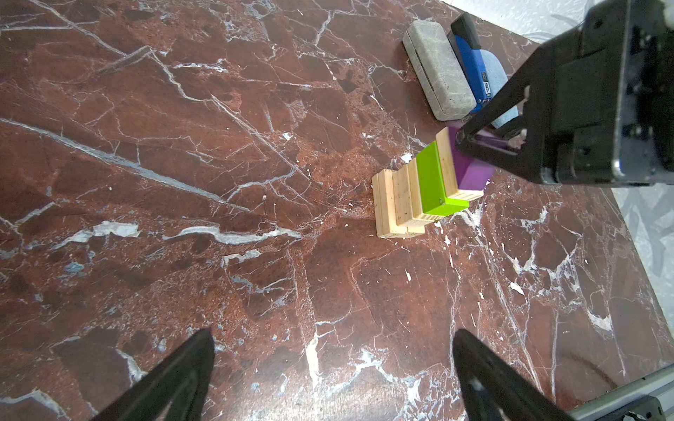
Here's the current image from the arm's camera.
[INFO] the purple block at column 474, row 171 alignment move from the tool axis: 11 centimetres right; 3 centimetres up.
[INFO] lateral move to align with the lime-green block at column 438, row 205: 10 centimetres right.
[INFO] fingers to the purple block at column 474, row 171 forward along the approach axis: 12 centimetres.
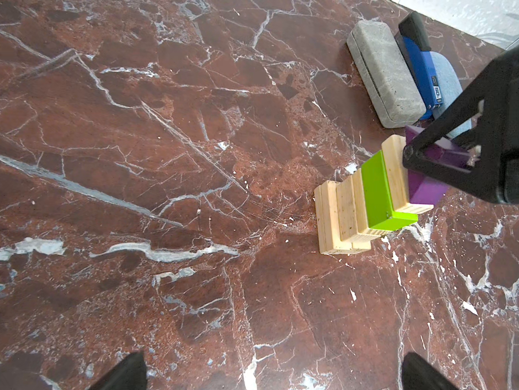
[INFO] lateral move to align with the lime-green block at column 384, row 220: 9 centimetres right.
[INFO] fingers to the lime-green block at column 384, row 220 forward along the approach axis: 13 centimetres.
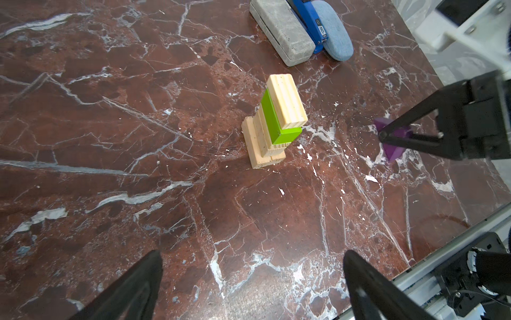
[INFO] lateral move to align with the purple block at column 392, row 151: 19 centimetres right.
[INFO] fingers to the purple block at column 392, row 151 forward along the approach axis: 15 centimetres.
